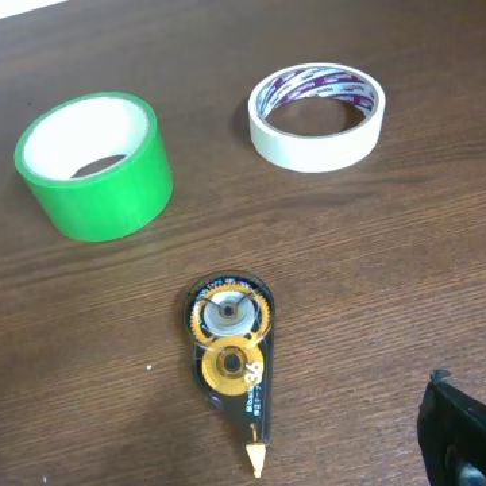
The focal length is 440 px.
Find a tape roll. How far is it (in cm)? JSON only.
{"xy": [99, 204], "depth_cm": 25.5}
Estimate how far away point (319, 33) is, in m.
0.396
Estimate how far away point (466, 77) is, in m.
0.327
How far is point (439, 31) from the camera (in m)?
0.370
